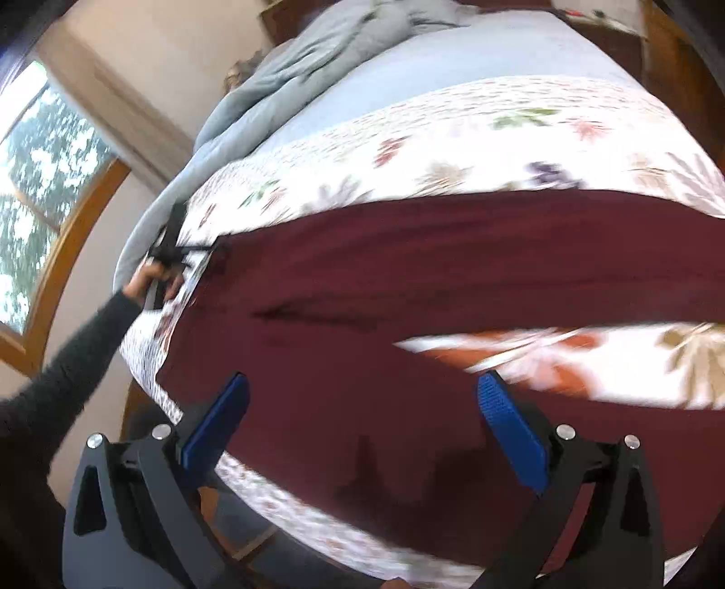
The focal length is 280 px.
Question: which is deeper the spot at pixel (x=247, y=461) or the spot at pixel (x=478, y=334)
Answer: spot at pixel (x=247, y=461)

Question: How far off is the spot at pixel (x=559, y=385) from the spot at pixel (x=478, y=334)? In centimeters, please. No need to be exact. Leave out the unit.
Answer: 8

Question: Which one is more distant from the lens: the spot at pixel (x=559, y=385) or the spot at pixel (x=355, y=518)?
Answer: spot at pixel (x=355, y=518)

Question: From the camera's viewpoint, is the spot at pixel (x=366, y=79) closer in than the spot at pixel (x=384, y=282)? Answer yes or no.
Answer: no

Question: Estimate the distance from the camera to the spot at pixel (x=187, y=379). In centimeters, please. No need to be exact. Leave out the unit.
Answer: 39

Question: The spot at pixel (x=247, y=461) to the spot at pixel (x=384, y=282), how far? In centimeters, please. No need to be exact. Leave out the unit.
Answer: 27

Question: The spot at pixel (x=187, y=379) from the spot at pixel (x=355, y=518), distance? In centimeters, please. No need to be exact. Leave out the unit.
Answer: 37

